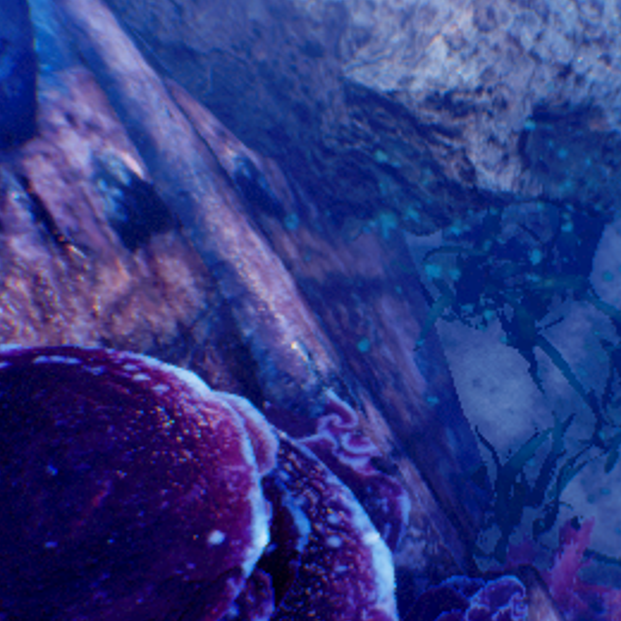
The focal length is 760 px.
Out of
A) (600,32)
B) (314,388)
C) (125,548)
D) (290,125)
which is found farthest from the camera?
(290,125)

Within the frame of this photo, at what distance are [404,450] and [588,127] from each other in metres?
2.04

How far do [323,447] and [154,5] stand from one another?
3.02 meters

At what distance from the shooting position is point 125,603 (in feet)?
6.04

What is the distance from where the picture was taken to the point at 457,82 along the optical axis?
3848 mm

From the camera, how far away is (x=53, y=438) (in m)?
2.09

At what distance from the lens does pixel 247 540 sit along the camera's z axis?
196cm

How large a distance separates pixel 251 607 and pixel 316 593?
1.31 feet

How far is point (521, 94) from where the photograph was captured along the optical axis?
396cm

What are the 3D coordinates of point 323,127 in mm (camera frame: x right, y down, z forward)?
(125, -1042, 4637)

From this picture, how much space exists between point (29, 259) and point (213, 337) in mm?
812

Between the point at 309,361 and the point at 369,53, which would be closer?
the point at 309,361

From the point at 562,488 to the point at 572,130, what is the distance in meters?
2.69

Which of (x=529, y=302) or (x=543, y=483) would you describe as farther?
(x=529, y=302)

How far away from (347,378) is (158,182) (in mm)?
1276

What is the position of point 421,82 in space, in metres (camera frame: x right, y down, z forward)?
(0.58, -1.12, 3.87)

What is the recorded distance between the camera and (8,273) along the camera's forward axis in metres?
3.06

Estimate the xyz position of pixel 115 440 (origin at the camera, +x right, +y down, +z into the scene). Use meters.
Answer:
(-0.46, 0.34, 2.07)

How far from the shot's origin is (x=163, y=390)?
2188 millimetres

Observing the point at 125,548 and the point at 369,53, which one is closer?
the point at 125,548

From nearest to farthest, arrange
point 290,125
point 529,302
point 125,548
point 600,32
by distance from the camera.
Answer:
point 125,548
point 600,32
point 290,125
point 529,302

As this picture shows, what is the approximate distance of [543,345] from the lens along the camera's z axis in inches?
221

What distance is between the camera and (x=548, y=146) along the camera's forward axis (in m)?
4.21
